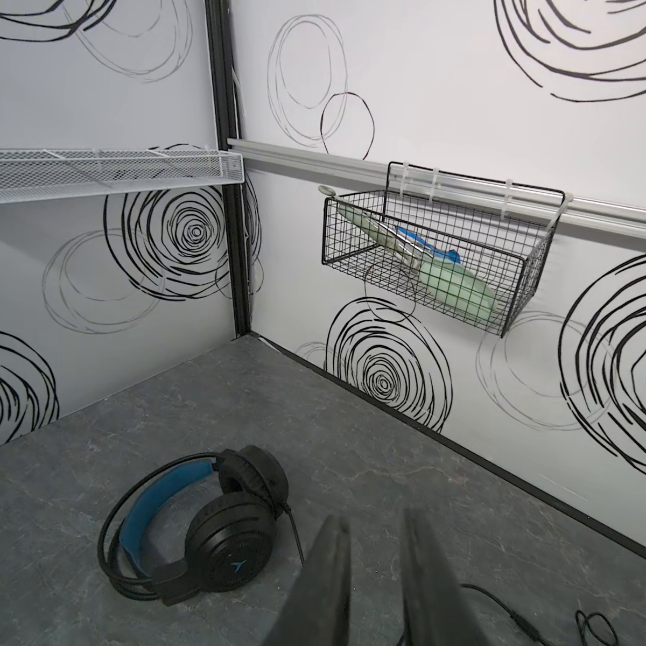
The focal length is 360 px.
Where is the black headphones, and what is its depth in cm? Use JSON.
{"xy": [229, 539], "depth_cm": 39.3}
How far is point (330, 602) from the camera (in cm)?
6.4
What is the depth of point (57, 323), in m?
0.65
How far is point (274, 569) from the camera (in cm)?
45.5
